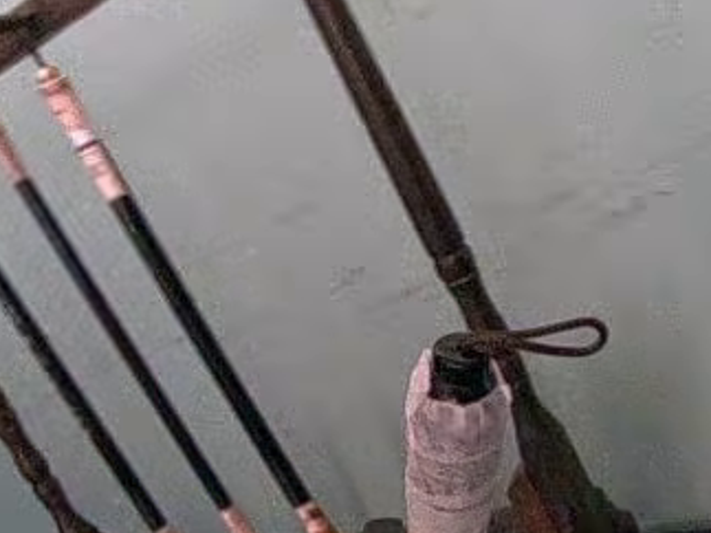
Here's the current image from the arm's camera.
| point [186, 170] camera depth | 46.4 centimetres |
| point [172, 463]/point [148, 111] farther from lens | point [172, 463] |
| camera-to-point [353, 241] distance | 43.7 centimetres |
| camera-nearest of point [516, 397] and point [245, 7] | point [516, 397] |
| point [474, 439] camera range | 11.4 centimetres |
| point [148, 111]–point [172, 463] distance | 25.1 centimetres |
